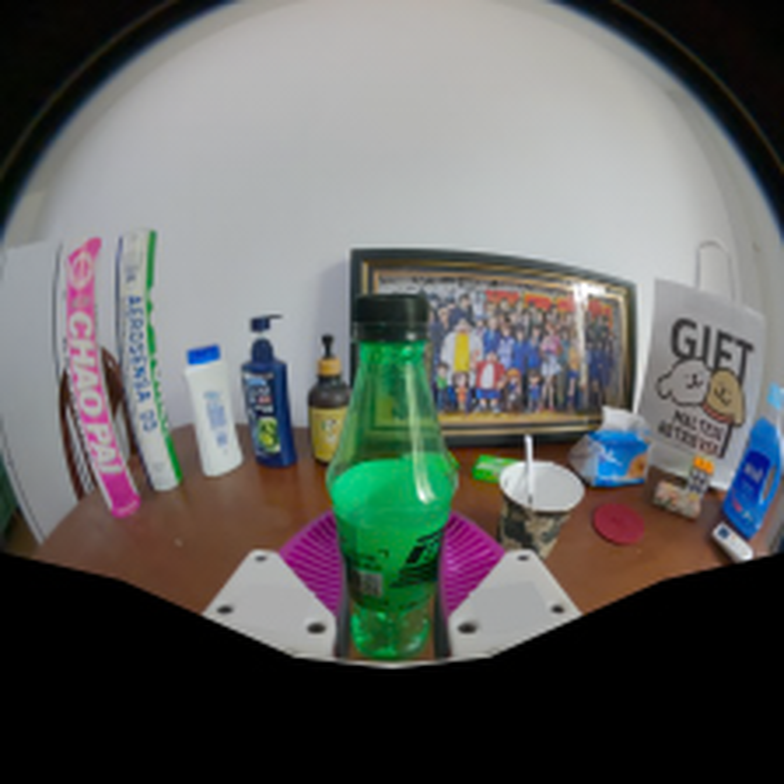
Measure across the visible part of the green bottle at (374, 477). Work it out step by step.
True span ~ 4.7 cm
Endpoints: (327, 477), (456, 477)
Apparent span = 456 - 327 = 129 px
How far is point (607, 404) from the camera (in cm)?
55.0
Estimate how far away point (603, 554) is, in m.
0.258
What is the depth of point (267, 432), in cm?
45.1
